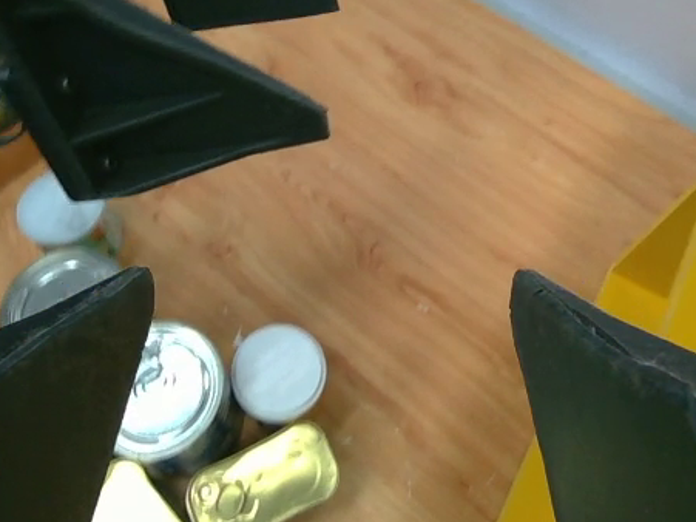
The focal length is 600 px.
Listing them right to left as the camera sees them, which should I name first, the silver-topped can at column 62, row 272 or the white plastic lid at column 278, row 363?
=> The white plastic lid
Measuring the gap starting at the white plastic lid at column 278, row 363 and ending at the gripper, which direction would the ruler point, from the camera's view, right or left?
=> Right
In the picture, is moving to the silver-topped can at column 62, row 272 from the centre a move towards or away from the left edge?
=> Towards
